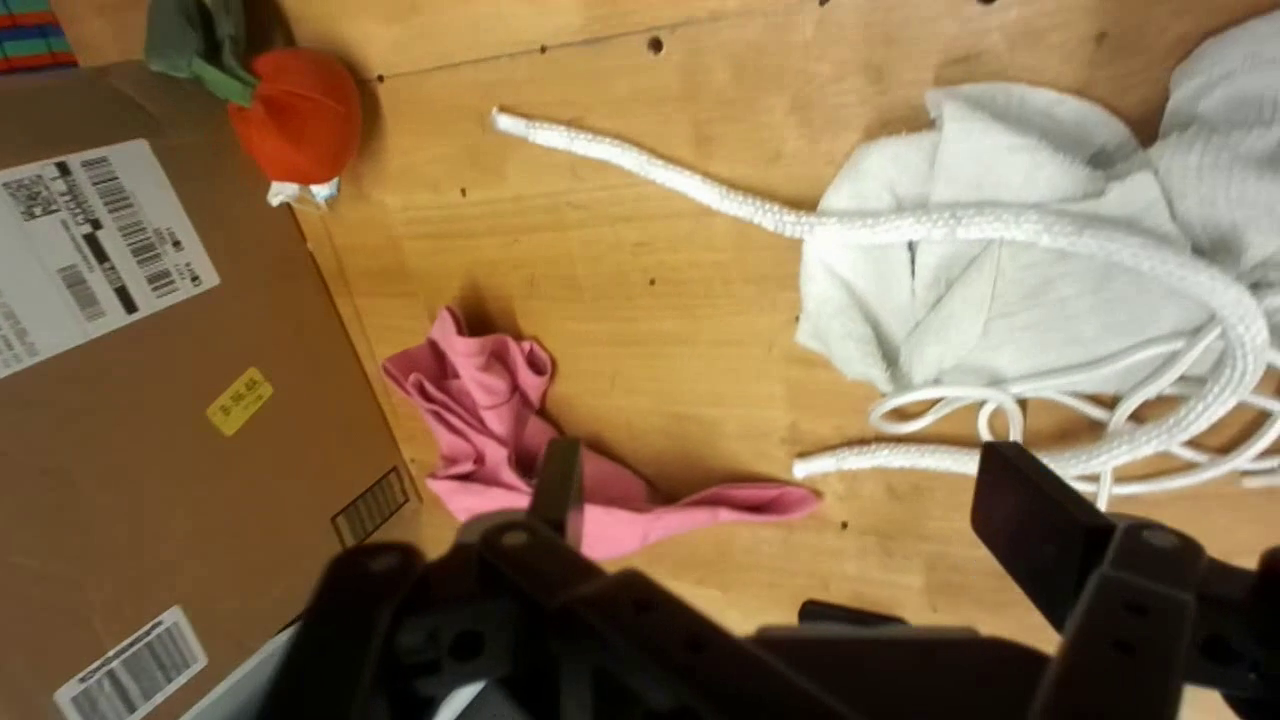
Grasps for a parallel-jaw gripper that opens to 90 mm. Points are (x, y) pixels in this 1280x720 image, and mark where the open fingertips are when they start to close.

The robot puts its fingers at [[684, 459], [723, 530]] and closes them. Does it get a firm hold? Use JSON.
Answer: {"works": true}

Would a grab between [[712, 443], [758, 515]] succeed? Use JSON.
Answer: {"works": false, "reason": "slips"}

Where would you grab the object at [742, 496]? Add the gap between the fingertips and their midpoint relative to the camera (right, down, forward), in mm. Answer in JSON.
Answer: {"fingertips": [[617, 461], [722, 531]], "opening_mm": 82, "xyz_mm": [17, 86, 481]}

